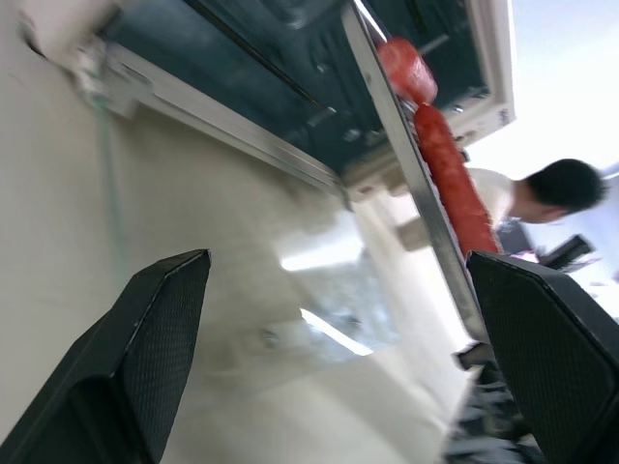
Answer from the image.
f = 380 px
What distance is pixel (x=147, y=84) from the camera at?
I'd estimate 17.7 centimeters.
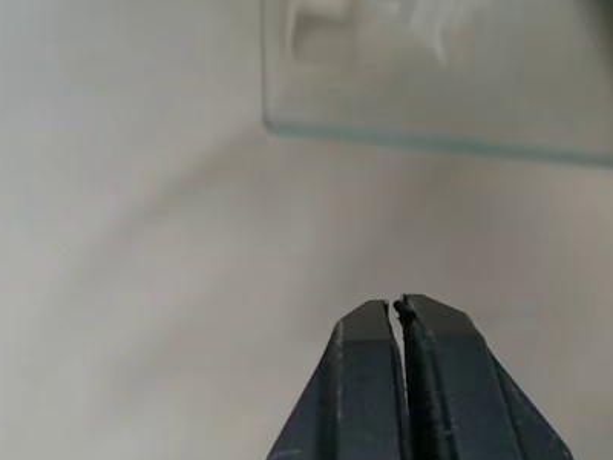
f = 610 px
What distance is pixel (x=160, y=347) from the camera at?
I'd estimate 13.7 centimeters.
